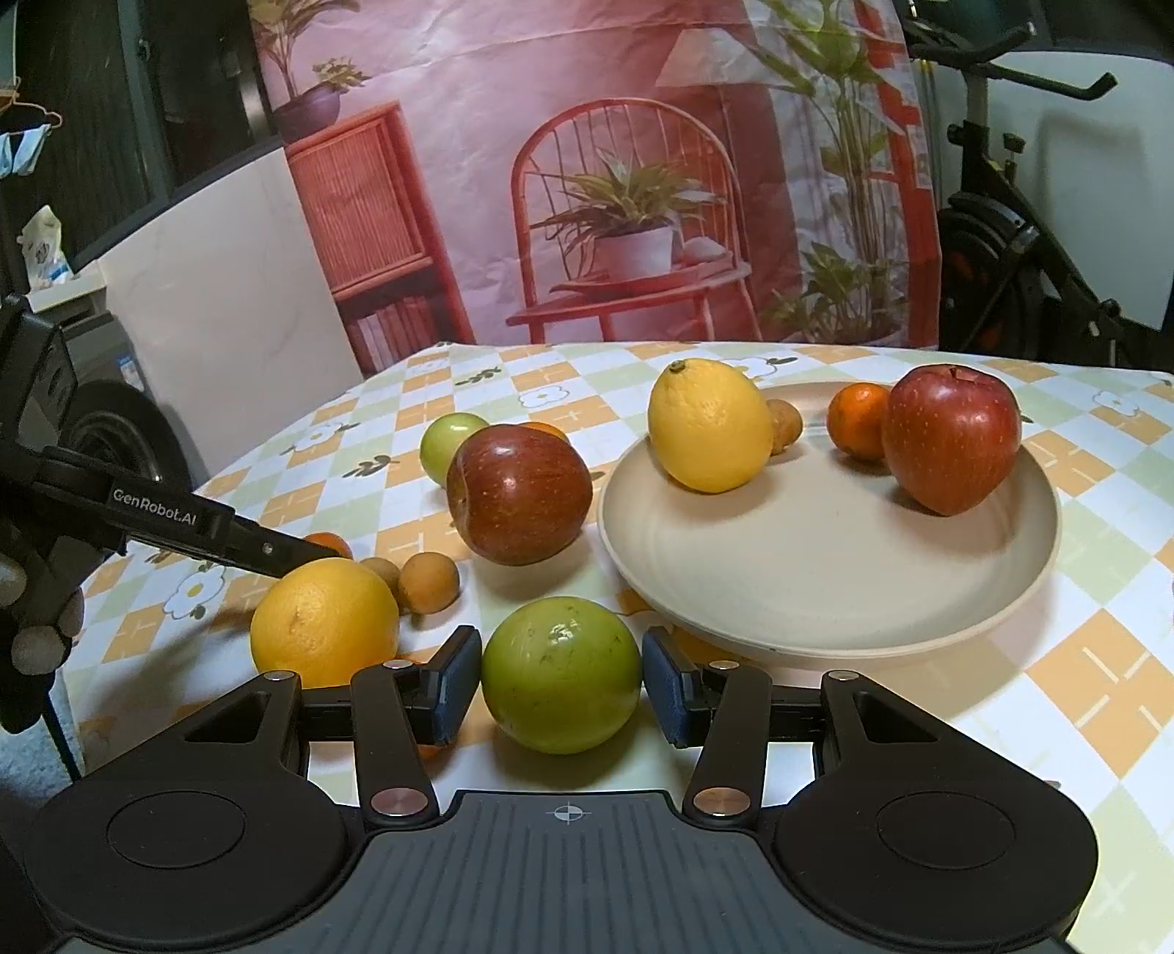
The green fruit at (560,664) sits 126 millimeters from the camera.
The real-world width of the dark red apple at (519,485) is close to 62 millimeters.
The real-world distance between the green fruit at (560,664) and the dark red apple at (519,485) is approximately 103 millimeters.
